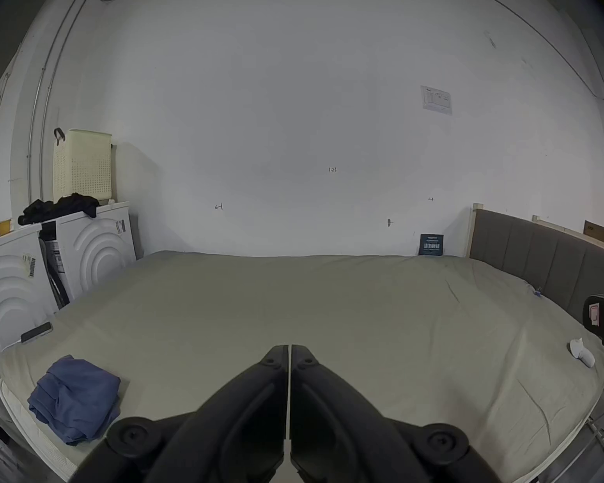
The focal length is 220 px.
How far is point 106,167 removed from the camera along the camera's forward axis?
102.5cm

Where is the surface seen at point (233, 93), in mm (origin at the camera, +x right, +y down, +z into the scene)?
(-380, -856, 1052)

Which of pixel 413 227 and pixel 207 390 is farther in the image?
pixel 413 227

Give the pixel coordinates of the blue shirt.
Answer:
(75,403)

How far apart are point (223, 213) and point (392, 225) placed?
98.9cm

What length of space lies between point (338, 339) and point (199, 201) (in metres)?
1.100

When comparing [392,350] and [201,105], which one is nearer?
[392,350]

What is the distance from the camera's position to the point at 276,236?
1249 mm

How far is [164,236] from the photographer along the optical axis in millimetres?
1262

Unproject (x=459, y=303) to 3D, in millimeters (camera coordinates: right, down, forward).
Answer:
(555, 209, 631)

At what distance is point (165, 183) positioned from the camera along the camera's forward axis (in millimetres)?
1182

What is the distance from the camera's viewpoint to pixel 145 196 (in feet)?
3.937

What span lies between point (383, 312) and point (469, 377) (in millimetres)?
331

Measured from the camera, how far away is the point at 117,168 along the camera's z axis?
1147mm

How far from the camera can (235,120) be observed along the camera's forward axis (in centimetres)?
109.5

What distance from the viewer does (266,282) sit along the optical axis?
843 millimetres

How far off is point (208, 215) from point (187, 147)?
1.441 feet

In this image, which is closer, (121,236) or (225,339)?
(225,339)
